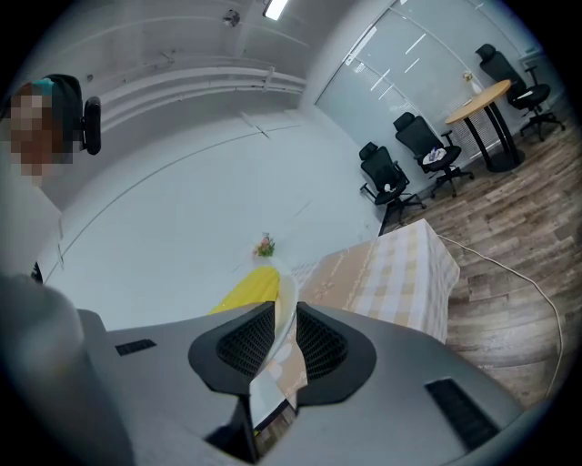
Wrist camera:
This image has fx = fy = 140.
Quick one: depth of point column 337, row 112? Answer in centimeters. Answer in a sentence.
Point column 337, row 112 appears at a camera distance of 183.8 centimeters.

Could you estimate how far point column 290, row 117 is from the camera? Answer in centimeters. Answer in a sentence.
In this image, the depth of point column 290, row 117 is roughly 196.0 centimeters.

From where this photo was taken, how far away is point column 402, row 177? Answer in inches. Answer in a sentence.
The camera is separated from point column 402, row 177 by 63.0 inches.

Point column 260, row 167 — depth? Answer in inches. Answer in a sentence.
Point column 260, row 167 sits 51.5 inches from the camera.

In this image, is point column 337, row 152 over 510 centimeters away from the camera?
no

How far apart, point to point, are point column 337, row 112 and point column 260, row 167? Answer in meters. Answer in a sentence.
From point column 337, row 112 to point column 260, row 167 it is 1.882 meters.

